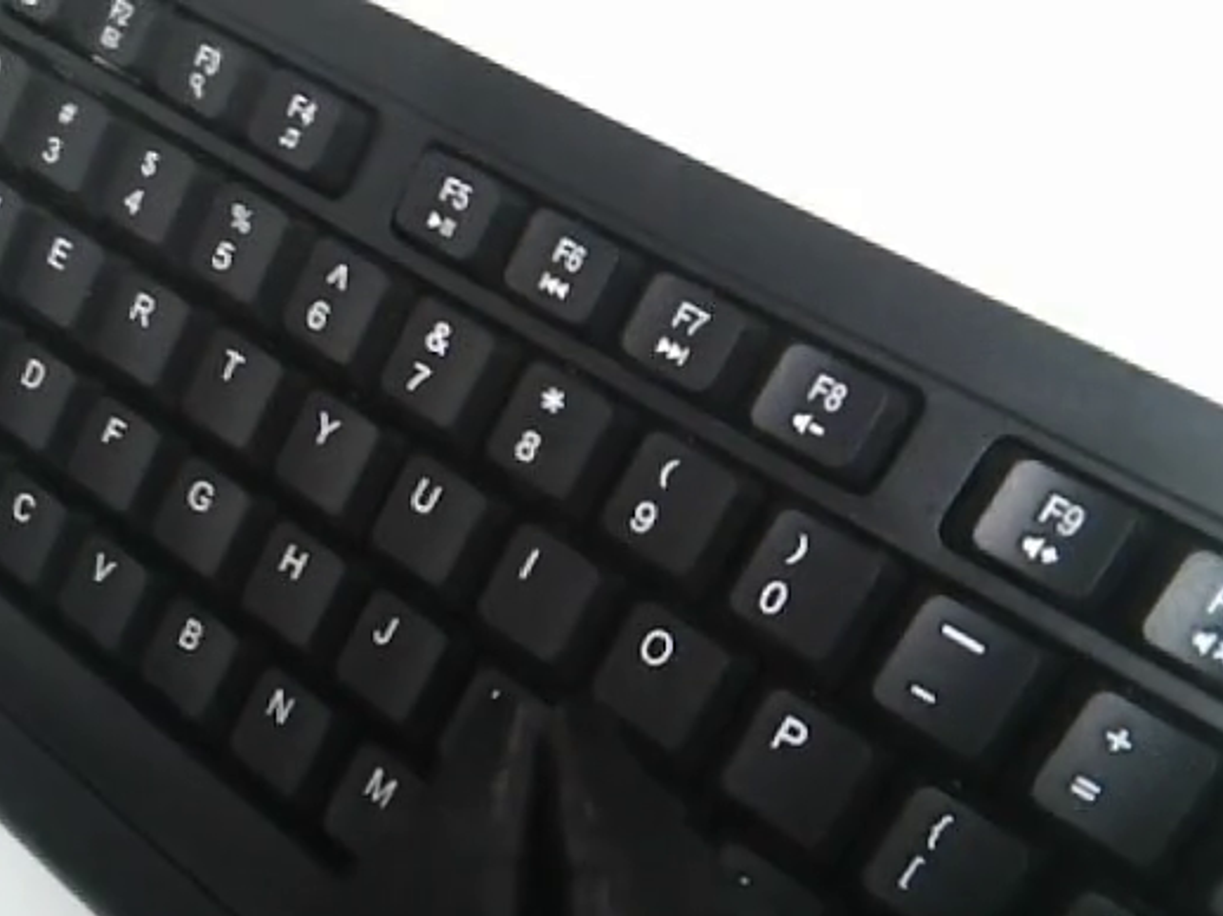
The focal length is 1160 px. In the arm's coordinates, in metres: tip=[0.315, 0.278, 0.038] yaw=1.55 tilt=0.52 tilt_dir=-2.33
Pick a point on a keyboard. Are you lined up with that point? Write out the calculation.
Keyboard: pixel (272, 407)
Going straight down, the gripper lands at: (625, 782)
Error right in the image ≈ -0.056 m
Error up in the image ≈ 0.049 m
Image right, in the arm's axes = (cos(yaw), sin(yaw)) = (cos(1.55), sin(1.55)) = (0.021, 1.000)
Image up, in the arm's axes = (-sin(yaw), cos(yaw)) = (-1.000, 0.021)
Move = error right × image right + error up × image up = -0.056 × (0.021, 1.000) + 0.049 × (-1.000, 0.021) = (-0.050, -0.055) m
New position = tip + move = (0.315, 0.278) + (-0.050, -0.055) = (0.265, 0.223) m
Length of the move = √((-0.050)² + (-0.055)²) = 0.074 m
Lined up (within 0.02 m)? 0.074 ≥ 0.02, so no
